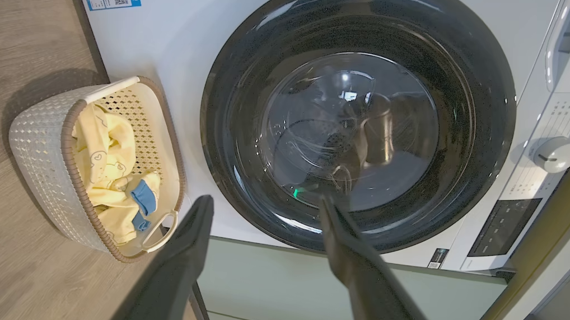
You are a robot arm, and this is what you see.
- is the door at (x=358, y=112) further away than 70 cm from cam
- No
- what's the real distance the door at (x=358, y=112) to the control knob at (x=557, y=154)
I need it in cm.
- About 29.9 cm
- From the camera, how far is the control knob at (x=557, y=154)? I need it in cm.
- About 41.8 cm
